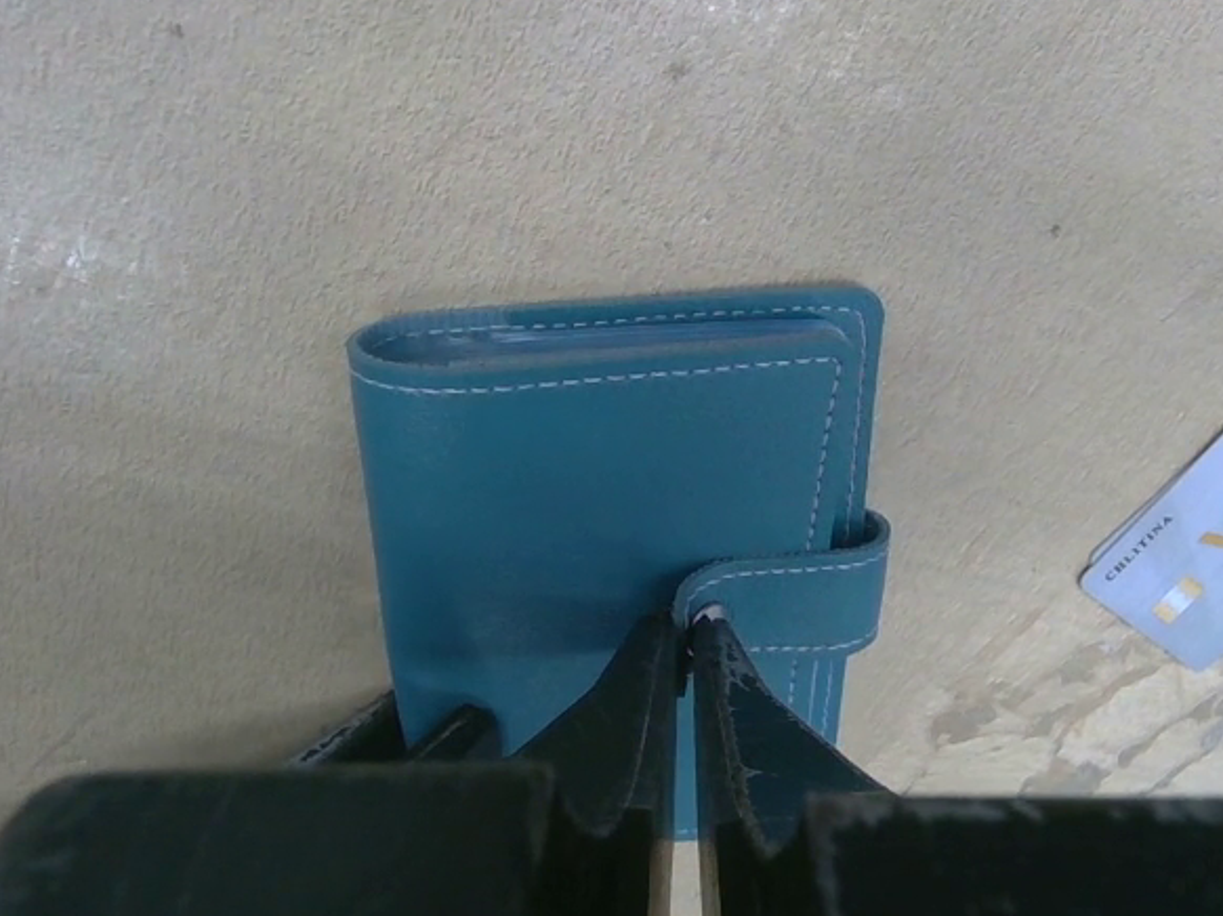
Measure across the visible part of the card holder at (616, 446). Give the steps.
True size ~ 8.1 cm
Edges: (372, 527), (867, 511)
Size in the image = sqrt((867 - 372)**2 + (527 - 511)**2) = 495 px
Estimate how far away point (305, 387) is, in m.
0.13
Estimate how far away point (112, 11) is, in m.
0.10
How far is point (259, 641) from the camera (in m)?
0.15
